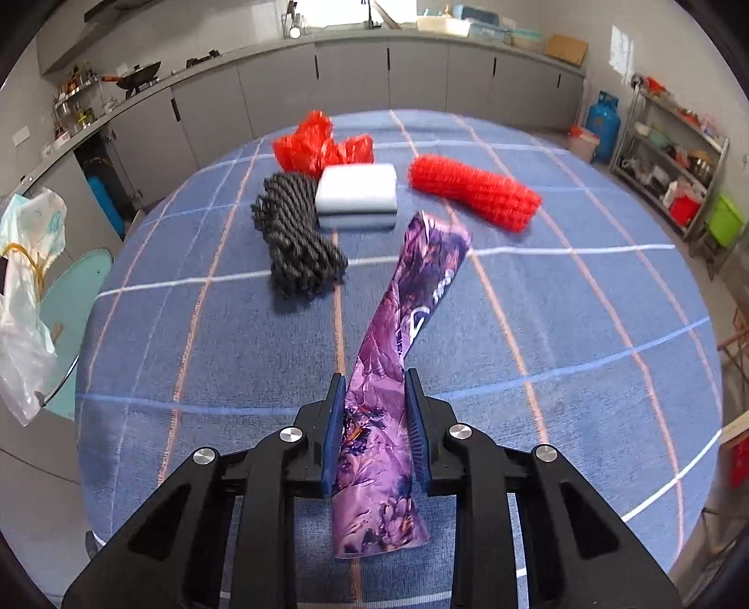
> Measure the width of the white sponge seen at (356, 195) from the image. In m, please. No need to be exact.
0.06
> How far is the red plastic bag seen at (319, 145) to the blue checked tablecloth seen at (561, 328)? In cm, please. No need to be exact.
23
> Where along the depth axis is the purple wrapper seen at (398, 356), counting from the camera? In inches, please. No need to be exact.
5
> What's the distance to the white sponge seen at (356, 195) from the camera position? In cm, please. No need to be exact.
19
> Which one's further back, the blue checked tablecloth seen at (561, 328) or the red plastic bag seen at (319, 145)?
red plastic bag
